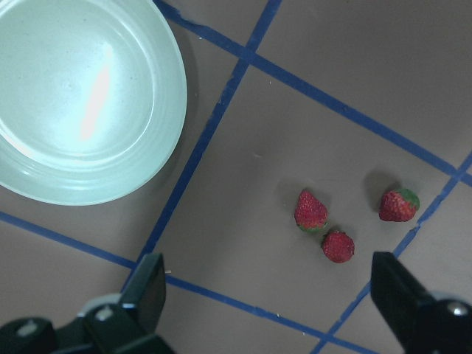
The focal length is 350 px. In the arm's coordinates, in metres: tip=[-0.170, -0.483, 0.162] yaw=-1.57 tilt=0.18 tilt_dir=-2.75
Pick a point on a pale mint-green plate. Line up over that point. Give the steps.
Pale mint-green plate: pixel (94, 88)
Where the gripper would land: (244, 150)
Gap right in the image ≈ -0.122 m
Gap up in the image ≈ 0.060 m
Image right, in the arm's axes = (cos(yaw), sin(yaw)) = (cos(-1.57), sin(-1.57)) = (0.001, -1.000)
Image up, in the arm's axes = (-sin(yaw), cos(yaw)) = (1.000, 0.001)
Move = gap right × image right + gap up × image up = -0.122 × (0.001, -1.000) + 0.060 × (1.000, 0.001) = (0.060, 0.122) m
Target = tip + move = (-0.170, -0.483) + (0.060, 0.122) = (-0.110, -0.361) m
Length of the move = √(0.060² + 0.122²) = 0.136 m
Lined up already (within 0.02 m)? 0.136 ≥ 0.02, so no
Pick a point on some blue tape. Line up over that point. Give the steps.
Blue tape: pixel (10, 219)
Where the gripper would land: (244, 150)
Gap right in the image ≈ -0.224 m
Gap up in the image ≈ -0.060 m
Image right, in the arm's axes = (cos(yaw), sin(yaw)) = (cos(-1.57), sin(-1.57)) = (0.001, -1.000)
Image up, in the arm's axes = (-sin(yaw), cos(yaw)) = (1.000, 0.001)
Move = gap right × image right + gap up × image up = -0.224 × (0.001, -1.000) + (-0.060) × (1.000, 0.001) = (-0.060, 0.224) m
Target = tip + move = (-0.170, -0.483) + (-0.060, 0.224) = (-0.230, -0.259) m
Length of the move = √((-0.060)² + 0.224²) = 0.232 m
Lined up already (within 0.02 m)? 0.232 ≥ 0.02, so no
